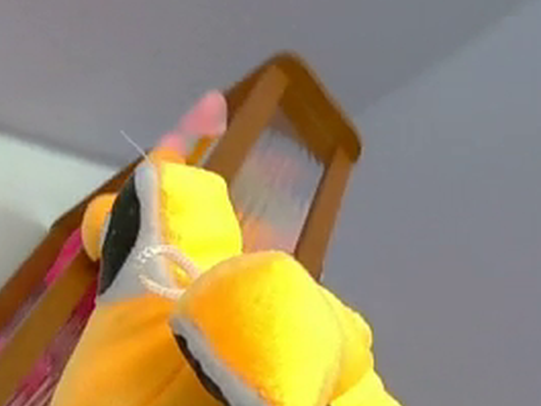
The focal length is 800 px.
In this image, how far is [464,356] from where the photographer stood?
0.854m

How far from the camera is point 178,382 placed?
5.40 inches

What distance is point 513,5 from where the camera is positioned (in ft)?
2.913

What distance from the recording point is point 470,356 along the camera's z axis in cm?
85.1

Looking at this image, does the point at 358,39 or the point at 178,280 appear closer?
the point at 178,280

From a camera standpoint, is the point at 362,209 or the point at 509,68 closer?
the point at 509,68

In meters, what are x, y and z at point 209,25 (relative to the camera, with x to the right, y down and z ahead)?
(-0.055, -0.160, 0.770)

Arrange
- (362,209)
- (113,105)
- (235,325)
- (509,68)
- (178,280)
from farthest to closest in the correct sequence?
(362,209) → (509,68) → (113,105) → (178,280) → (235,325)

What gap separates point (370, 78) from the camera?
930 millimetres

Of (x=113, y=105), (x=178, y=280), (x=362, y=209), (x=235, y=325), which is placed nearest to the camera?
(x=235, y=325)

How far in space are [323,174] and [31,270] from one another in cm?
27.3

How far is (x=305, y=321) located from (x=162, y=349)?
0.030 m

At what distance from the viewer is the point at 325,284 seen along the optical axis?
0.972 meters

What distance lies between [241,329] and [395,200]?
32.60 inches

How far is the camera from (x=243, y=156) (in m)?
0.529

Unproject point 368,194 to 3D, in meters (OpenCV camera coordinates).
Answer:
(0.118, -0.008, 0.961)

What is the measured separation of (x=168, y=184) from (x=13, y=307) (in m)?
0.534

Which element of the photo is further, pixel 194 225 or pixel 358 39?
pixel 358 39

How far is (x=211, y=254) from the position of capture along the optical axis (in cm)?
17.0

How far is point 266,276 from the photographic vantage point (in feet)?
0.434

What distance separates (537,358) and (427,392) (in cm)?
13.2

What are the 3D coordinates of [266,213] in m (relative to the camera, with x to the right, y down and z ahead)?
(-0.002, 0.008, 0.532)
